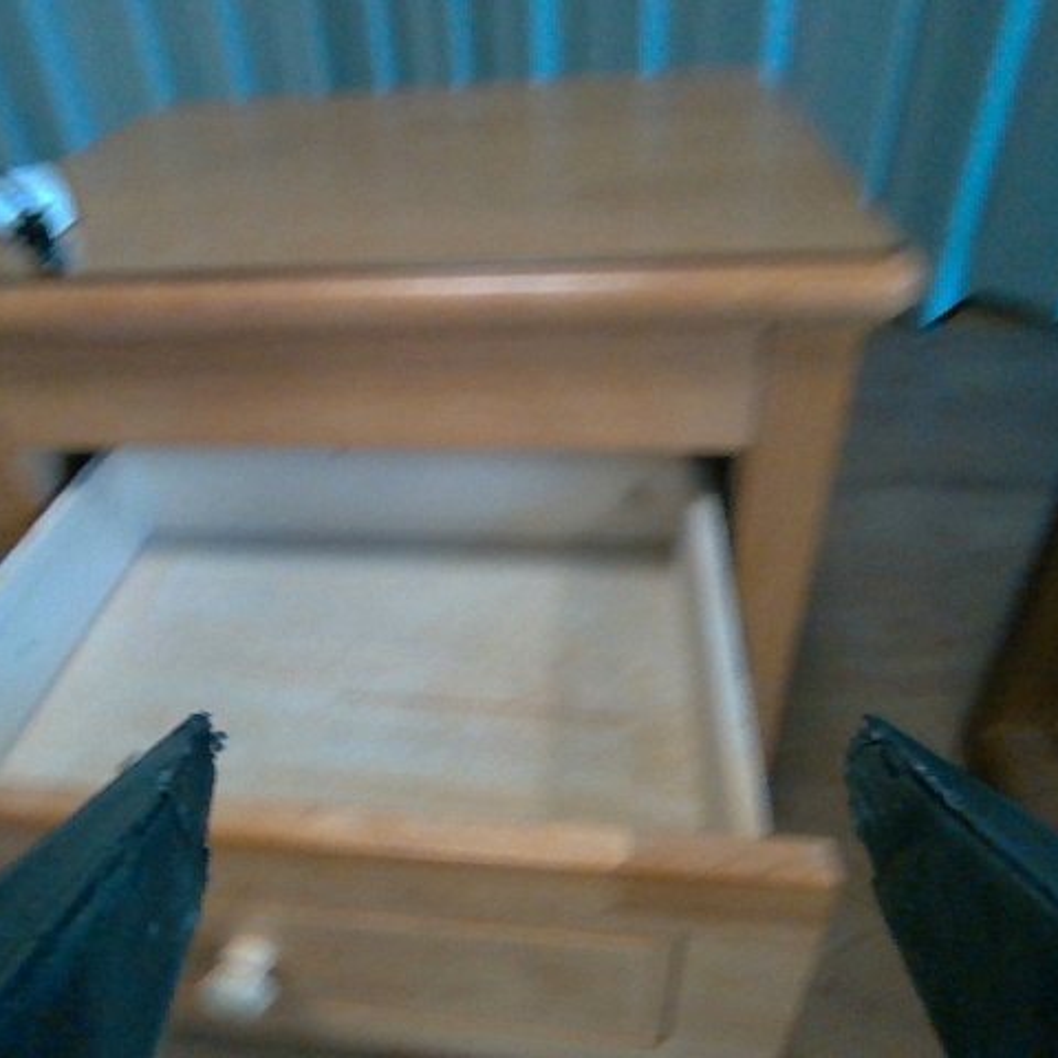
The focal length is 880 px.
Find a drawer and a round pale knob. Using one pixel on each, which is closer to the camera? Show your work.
Drawer: pixel (397, 662), depth ≈ 45.9 cm
Round pale knob: pixel (241, 975), depth ≈ 29.3 cm
Compare the depths: 29.3 < 45.9
Closer: round pale knob
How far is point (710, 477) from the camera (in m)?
0.447
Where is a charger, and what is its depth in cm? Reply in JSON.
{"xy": [18, 206], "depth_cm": 40.9}
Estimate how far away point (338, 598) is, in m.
0.501
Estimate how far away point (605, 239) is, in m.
0.380
